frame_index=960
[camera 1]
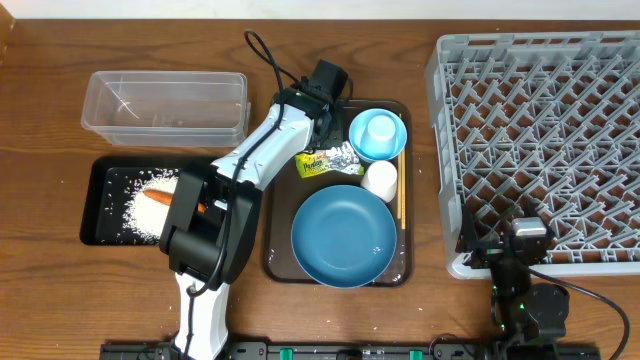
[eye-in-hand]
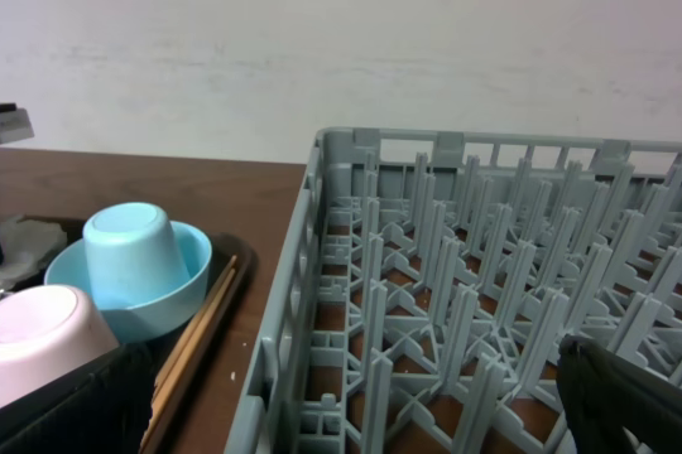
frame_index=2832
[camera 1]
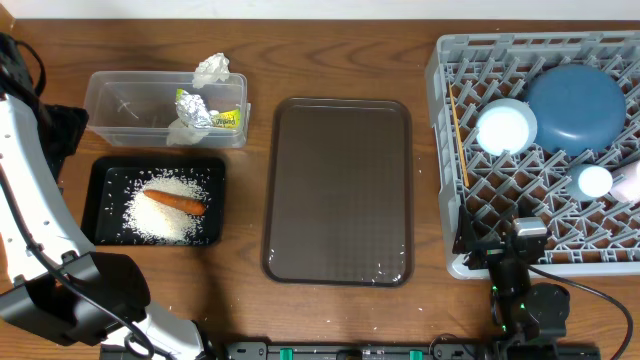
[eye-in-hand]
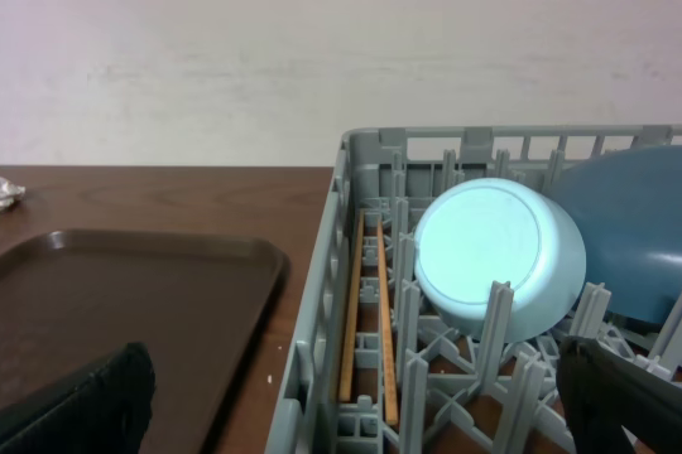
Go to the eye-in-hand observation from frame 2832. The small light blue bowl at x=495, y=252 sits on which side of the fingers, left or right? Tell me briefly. That's right.
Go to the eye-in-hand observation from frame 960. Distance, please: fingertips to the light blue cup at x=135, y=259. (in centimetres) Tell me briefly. approx 23.3 centimetres
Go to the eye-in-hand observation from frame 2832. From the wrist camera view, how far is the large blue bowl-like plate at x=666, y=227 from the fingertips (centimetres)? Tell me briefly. 27.3 centimetres away.
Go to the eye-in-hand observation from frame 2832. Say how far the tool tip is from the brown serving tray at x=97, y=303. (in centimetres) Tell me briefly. 35.9 centimetres away.
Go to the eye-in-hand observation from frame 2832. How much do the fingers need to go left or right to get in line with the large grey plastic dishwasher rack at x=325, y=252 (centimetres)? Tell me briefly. Roughly 1.4 centimetres left.
